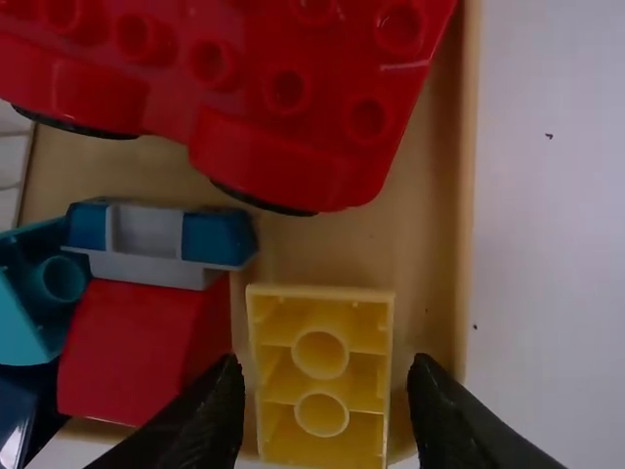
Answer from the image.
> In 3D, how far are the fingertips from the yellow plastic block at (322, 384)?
0.2 in
